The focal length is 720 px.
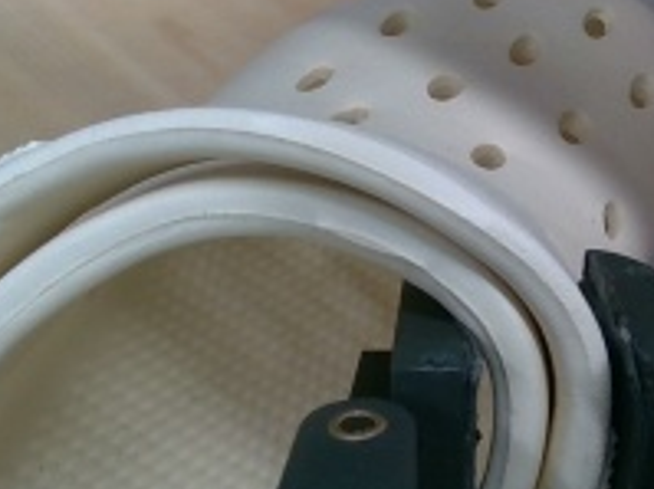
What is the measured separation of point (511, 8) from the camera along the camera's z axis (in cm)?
15.1

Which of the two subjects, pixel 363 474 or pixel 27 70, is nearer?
pixel 363 474

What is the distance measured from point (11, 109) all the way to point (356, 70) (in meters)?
0.175

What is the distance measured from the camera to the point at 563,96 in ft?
0.453

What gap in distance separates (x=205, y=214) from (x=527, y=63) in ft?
0.294

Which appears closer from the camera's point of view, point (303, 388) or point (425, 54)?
point (425, 54)

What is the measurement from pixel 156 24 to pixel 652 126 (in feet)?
0.671

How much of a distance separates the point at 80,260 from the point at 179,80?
0.642 ft

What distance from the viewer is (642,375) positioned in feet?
0.231

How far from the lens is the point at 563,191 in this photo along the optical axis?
126 mm

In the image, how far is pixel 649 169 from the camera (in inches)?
5.67

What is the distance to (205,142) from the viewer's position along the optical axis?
0.086 meters

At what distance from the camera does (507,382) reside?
0.262 feet

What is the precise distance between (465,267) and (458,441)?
20mm

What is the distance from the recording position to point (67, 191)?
9.3 centimetres

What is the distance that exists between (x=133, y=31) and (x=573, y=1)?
18.8cm

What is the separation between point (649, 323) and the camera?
77 millimetres

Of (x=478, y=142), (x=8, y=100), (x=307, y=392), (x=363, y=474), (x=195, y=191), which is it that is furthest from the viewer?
(x=8, y=100)

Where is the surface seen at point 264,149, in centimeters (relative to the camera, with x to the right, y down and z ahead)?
(-0.7, -1.1, 8.4)

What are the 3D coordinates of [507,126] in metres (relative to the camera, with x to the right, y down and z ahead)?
(0.033, -0.022, 0.130)

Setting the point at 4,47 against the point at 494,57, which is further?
the point at 4,47

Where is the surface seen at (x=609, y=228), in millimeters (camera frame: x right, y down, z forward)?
(56, -3, 135)

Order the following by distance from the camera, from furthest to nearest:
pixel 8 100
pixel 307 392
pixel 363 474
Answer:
1. pixel 8 100
2. pixel 307 392
3. pixel 363 474
